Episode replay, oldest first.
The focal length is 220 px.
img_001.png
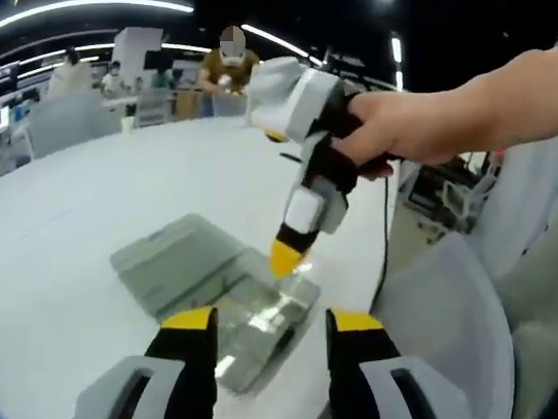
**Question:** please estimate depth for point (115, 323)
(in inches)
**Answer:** about 7.2 inches

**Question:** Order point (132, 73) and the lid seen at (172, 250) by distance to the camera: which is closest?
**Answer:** the lid seen at (172, 250)

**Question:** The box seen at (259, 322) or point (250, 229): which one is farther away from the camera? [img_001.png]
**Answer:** point (250, 229)

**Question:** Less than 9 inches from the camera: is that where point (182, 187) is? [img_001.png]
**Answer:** no

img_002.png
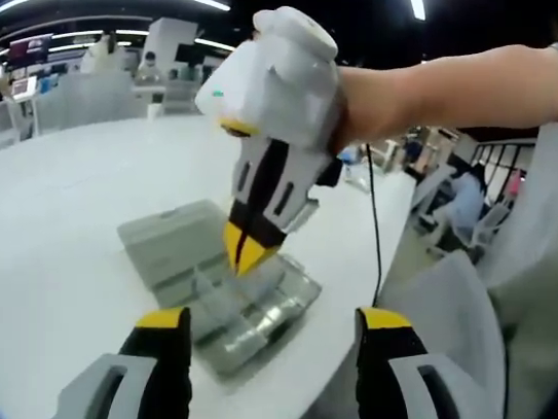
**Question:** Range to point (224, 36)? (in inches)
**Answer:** about 133.1 inches

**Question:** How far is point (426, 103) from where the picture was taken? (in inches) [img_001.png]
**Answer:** about 4.7 inches

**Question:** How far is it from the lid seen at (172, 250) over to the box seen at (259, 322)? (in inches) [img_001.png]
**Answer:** about 6.4 inches

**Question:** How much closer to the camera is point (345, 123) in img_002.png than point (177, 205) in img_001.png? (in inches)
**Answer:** 10.9 inches

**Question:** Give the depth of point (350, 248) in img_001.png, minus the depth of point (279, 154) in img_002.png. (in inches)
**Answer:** 9.5 inches

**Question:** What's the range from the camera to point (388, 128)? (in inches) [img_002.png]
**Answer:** about 5.6 inches

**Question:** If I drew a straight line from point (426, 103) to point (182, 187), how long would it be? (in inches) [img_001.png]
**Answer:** about 19.6 inches

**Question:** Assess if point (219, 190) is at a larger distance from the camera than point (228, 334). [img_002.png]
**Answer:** yes

